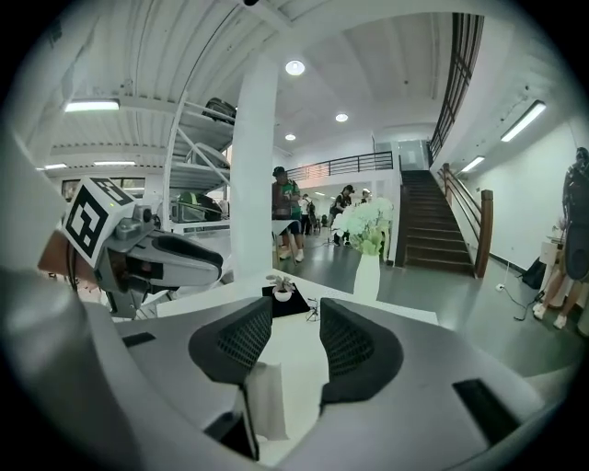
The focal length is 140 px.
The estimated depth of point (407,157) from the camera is 4.14 m.
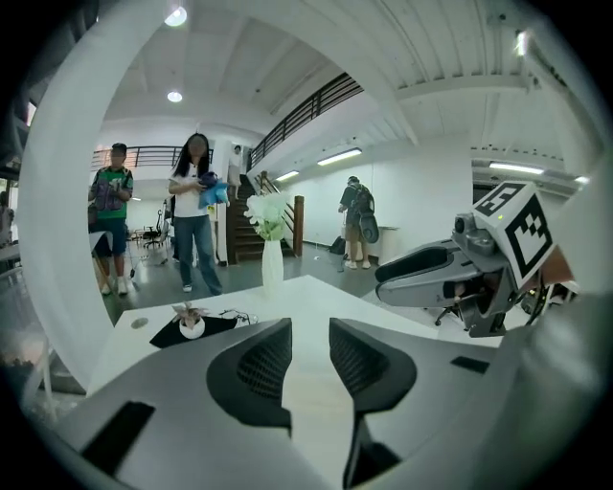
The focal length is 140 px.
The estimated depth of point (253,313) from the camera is 0.40 m.
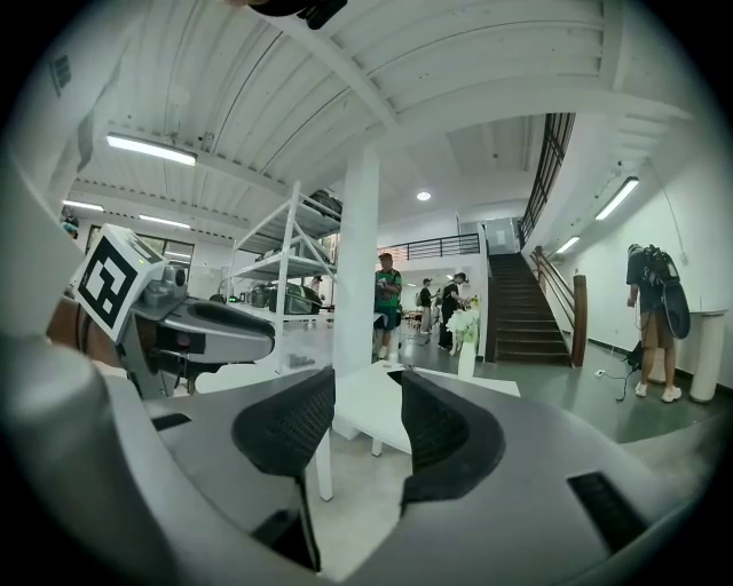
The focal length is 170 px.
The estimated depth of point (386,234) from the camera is 7.66 m.
